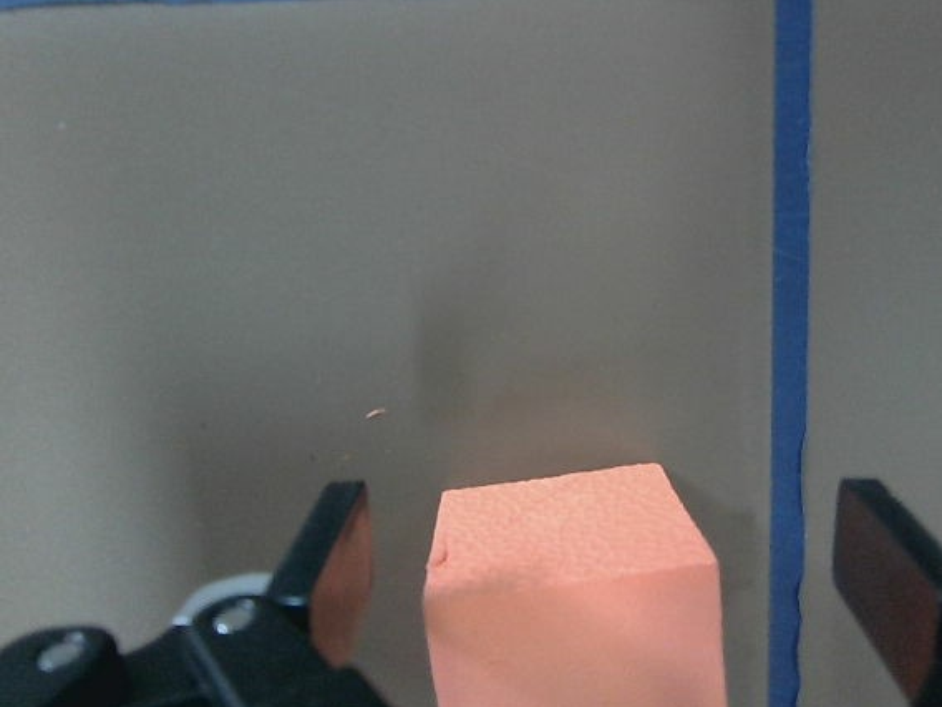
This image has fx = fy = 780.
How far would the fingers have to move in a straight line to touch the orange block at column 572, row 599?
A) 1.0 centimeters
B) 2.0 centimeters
B
